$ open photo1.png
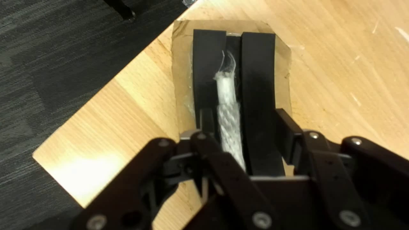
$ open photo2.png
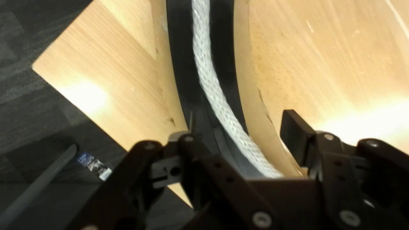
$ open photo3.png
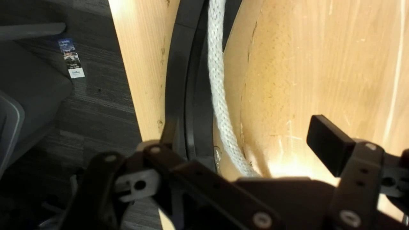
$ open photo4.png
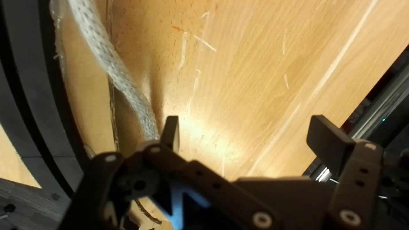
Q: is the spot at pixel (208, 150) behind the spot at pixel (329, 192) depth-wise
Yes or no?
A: Yes.
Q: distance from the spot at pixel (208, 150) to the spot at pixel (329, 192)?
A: Approx. 24.5 cm.
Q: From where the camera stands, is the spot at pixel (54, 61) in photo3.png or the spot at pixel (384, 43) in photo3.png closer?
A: The spot at pixel (384, 43) in photo3.png.
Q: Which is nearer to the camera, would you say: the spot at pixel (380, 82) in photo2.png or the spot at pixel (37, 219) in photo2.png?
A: The spot at pixel (380, 82) in photo2.png.
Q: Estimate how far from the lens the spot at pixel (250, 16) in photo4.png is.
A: Approx. 24.4 cm.
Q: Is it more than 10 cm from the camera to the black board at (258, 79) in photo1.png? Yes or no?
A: Yes.
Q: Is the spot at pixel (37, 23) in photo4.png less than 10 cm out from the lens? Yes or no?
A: No.
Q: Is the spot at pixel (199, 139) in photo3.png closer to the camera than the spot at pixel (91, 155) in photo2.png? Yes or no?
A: Yes.
